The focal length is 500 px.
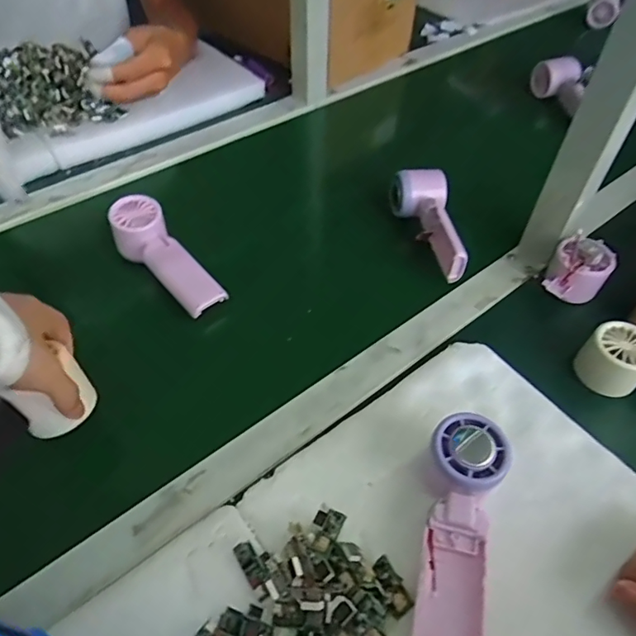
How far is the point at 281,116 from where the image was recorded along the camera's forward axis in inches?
29.12

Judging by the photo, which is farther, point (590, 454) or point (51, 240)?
point (51, 240)

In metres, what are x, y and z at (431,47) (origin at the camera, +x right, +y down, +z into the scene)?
(0.210, -0.500, 0.930)

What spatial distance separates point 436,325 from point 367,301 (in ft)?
0.45

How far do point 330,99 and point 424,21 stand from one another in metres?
0.29

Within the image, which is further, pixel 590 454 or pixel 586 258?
pixel 586 258

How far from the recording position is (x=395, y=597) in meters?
0.33

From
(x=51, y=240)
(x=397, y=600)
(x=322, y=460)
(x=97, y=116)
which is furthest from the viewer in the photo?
(x=51, y=240)

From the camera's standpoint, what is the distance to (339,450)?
0.41 meters

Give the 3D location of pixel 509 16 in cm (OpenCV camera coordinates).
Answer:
(41.2, -65.0, 108.5)

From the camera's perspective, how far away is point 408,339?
0.50 m

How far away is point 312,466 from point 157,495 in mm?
126

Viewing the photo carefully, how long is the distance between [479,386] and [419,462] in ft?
0.32

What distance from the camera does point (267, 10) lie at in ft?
2.56

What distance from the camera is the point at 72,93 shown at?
26.61 inches

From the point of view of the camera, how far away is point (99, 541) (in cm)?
36.9

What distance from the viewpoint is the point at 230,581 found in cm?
34.6

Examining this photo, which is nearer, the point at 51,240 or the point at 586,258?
the point at 586,258

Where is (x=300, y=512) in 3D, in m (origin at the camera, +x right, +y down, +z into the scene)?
(-0.014, 0.148, 0.383)

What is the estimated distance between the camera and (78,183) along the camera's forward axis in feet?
2.13

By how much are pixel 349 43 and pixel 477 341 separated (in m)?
0.63

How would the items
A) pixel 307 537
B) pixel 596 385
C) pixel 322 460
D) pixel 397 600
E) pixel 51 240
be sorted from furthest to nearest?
pixel 51 240, pixel 596 385, pixel 322 460, pixel 307 537, pixel 397 600

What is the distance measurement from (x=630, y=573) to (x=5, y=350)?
0.41 meters
